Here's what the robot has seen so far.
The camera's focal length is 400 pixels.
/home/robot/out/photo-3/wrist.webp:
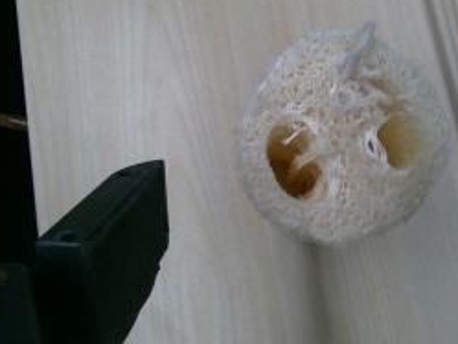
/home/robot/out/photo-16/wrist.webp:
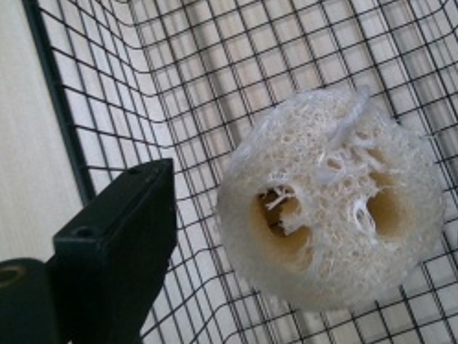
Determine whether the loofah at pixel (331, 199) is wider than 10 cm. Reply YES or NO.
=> NO.
